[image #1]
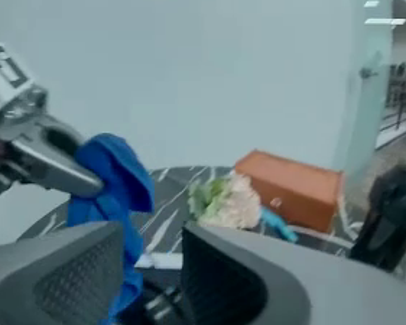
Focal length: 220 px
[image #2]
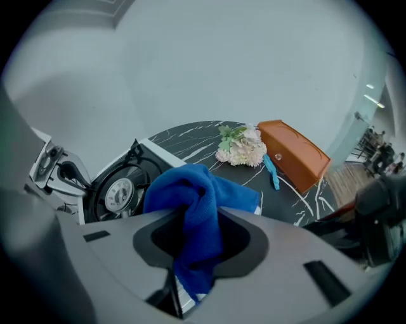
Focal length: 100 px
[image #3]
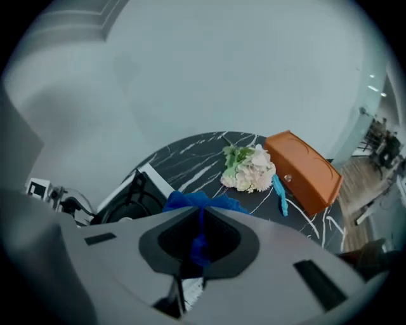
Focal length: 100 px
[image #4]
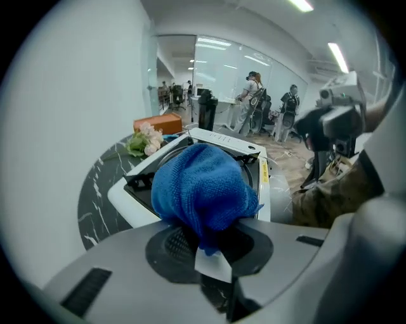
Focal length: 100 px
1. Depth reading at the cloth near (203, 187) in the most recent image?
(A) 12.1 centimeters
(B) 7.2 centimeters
B
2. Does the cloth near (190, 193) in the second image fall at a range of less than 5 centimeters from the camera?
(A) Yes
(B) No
B
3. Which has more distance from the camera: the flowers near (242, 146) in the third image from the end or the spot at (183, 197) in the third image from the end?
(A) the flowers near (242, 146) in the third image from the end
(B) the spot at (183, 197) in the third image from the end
A
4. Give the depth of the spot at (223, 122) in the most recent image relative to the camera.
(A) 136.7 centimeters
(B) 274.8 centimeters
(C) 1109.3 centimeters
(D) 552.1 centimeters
B
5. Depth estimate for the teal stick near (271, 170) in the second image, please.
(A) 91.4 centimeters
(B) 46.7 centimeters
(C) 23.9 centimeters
C
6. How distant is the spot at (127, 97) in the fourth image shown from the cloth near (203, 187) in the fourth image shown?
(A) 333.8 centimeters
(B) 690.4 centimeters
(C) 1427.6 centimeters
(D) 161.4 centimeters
D
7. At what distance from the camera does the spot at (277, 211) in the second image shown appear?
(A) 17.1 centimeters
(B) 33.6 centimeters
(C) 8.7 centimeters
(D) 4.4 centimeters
A
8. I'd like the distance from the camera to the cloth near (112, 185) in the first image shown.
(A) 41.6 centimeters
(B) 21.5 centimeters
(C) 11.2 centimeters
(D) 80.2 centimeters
B
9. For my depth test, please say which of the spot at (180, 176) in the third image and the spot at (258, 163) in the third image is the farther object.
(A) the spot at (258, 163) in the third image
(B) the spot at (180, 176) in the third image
B
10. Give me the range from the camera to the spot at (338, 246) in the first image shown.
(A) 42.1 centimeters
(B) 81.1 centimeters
A
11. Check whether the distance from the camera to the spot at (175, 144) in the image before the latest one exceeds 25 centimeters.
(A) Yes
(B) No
A
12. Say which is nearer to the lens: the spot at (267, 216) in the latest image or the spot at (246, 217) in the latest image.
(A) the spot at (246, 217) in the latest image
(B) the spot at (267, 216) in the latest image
A
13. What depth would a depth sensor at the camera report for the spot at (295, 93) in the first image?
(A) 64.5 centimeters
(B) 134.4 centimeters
B
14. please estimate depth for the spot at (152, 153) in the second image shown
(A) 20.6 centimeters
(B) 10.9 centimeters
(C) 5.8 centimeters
A
